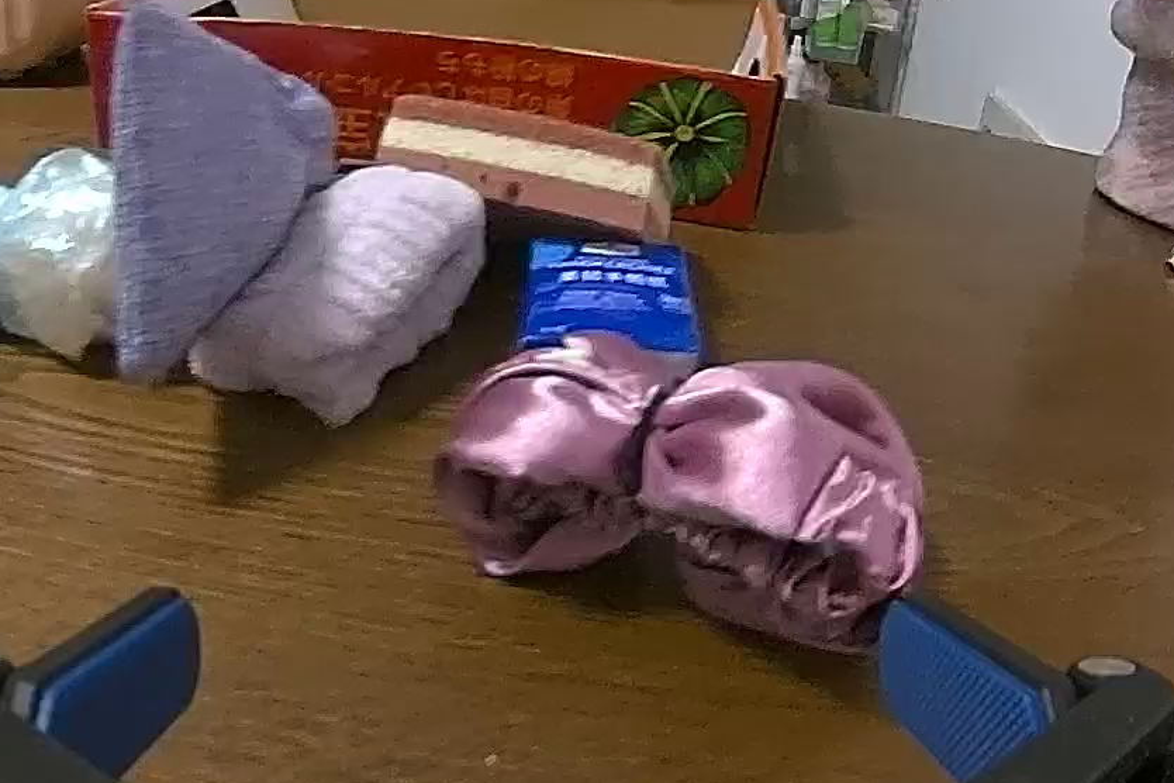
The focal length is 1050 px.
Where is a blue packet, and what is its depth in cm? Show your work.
Location: (613, 296)
Endpoints: (521, 294), (698, 304)
Apparent span = √((698 - 521)² + (304 - 294)²) = 177 px
True span ≈ 5.5 cm
Distance = focal length × true span / apparent span = 1050 × 5.5 / 177 = 32.6 cm
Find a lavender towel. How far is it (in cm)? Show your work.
Location: (358, 296)
Endpoints: (283, 243), (420, 351)
Apparent span = √((420 - 283)² + (351 - 243)²) = 174 px
True span ≈ 5.3 cm
Distance = focal length × true span / apparent span = 1050 × 5.3 / 174 = 32.0 cm
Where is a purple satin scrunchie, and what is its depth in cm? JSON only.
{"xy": [682, 479], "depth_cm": 21.0}
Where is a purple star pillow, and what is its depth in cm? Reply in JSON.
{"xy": [204, 196], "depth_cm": 25.6}
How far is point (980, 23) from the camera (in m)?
1.529
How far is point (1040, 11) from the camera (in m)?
1.278
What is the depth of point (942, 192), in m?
0.531
